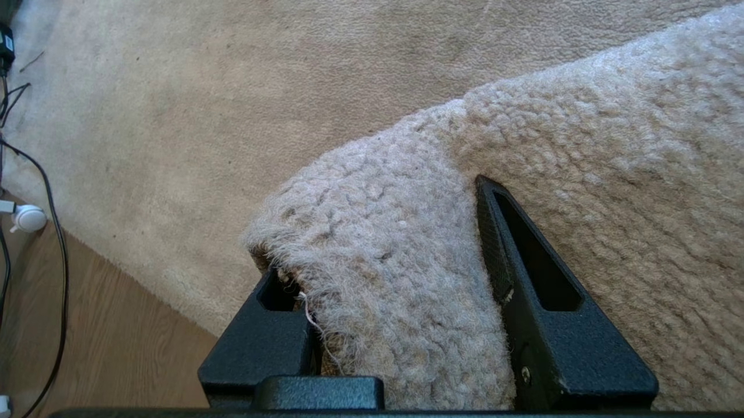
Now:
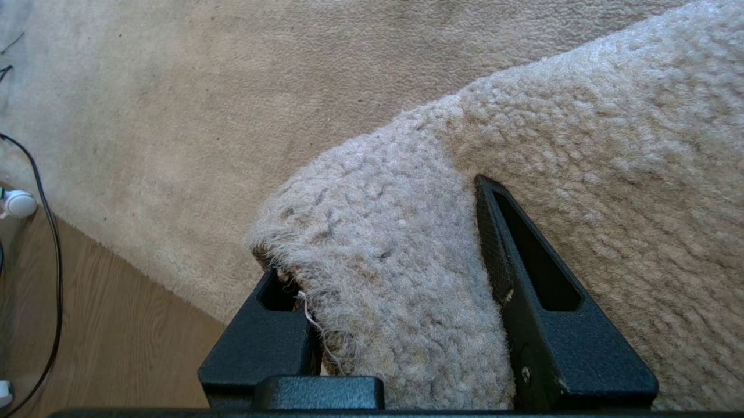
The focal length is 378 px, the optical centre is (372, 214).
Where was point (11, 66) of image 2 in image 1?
[29, 84]
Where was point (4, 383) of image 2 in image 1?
[4, 398]
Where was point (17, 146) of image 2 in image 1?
[30, 161]
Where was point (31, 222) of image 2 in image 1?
[40, 236]
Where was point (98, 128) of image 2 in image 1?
[111, 146]
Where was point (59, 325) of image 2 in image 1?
[63, 341]
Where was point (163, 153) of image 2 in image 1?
[174, 174]
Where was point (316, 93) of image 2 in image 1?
[327, 121]
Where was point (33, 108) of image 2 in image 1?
[49, 125]
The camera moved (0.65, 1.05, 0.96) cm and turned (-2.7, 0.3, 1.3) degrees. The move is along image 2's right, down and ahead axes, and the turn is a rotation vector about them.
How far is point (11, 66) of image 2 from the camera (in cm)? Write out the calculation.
Match in image 1: (29, 84)
Lens distortion: small
Without the rotation = (29, 84) rotated by (2.7, -0.3, -1.3) degrees = (16, 71)
Shift in x = 16 − 11 = 5 px, too small to triangulate
Depth by eye ≈ 102.9 cm
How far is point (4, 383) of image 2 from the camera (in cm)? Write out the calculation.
Match in image 1: (4, 398)
Lens distortion: small
Without the rotation = (4, 398) rotated by (2.7, -0.3, -1.3) degrees = (12, 385)
Shift in x = 12 − 4 = 8 px, too small to triangulate
Depth by eye ≈ 70.3 cm
